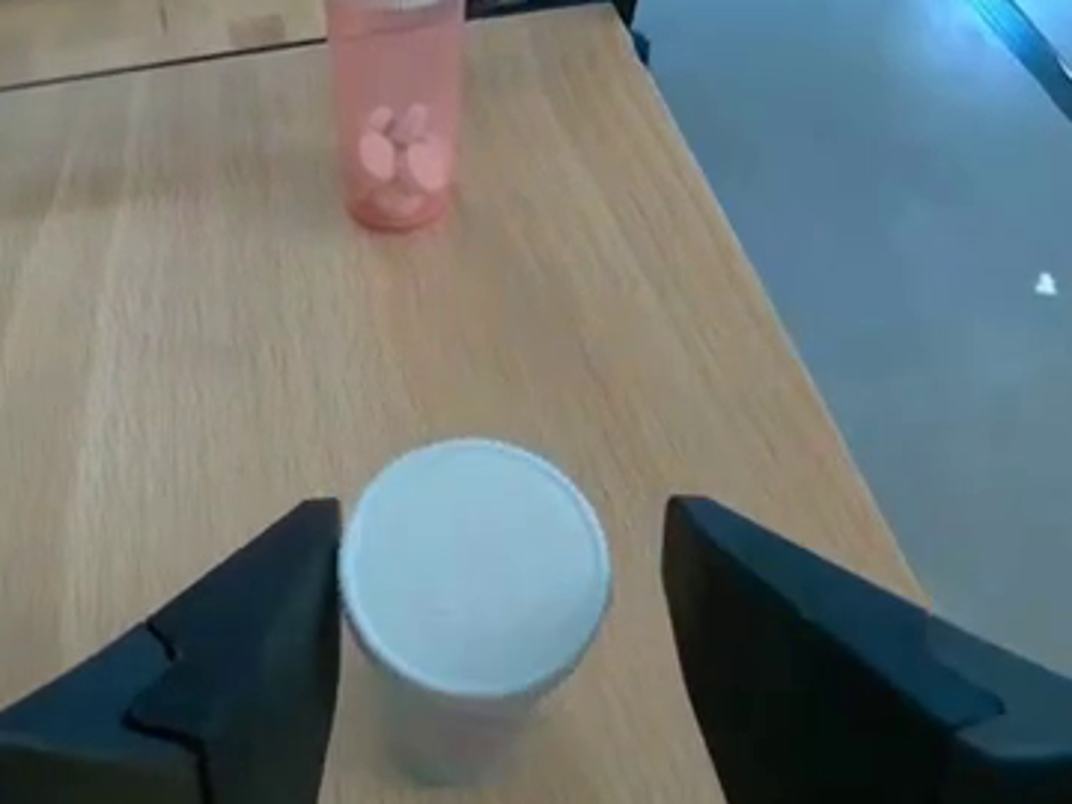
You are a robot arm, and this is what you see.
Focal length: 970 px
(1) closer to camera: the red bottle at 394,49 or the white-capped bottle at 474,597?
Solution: white-capped bottle
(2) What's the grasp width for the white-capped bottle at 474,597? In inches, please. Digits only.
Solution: 1
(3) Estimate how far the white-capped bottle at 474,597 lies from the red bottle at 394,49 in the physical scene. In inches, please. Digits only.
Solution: 4
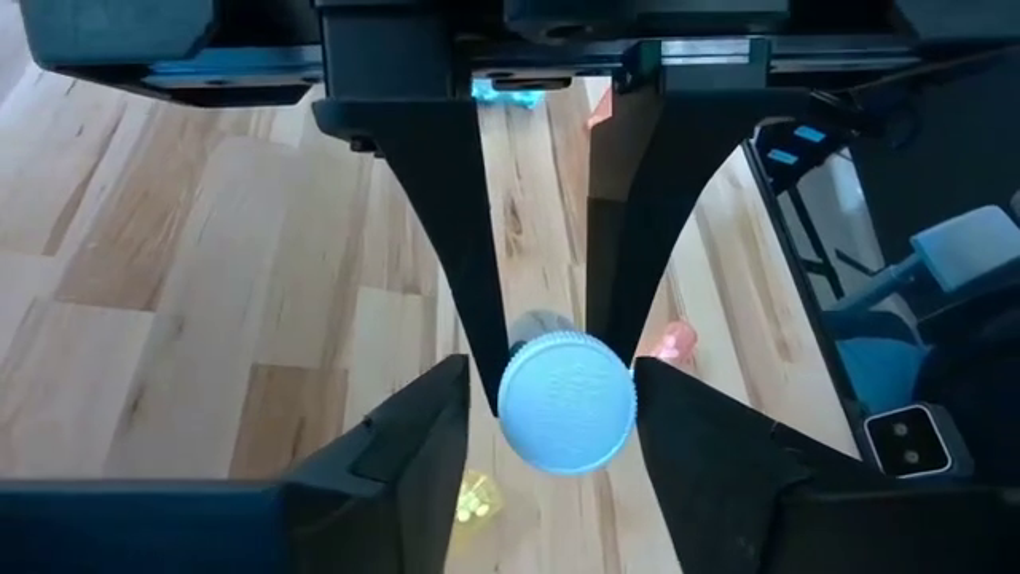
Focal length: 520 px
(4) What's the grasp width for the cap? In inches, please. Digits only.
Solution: 1
